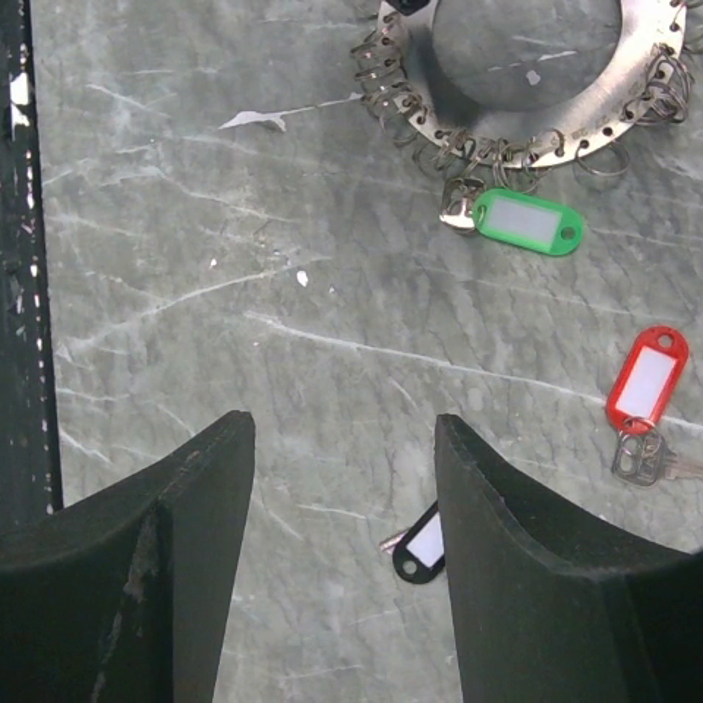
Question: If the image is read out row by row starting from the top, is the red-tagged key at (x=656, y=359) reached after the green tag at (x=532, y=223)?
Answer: yes

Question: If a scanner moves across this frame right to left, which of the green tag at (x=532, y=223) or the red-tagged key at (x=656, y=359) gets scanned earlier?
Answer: the red-tagged key

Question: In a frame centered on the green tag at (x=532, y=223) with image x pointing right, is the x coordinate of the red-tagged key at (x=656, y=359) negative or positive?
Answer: positive

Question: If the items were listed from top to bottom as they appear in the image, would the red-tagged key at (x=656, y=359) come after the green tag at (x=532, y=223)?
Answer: yes

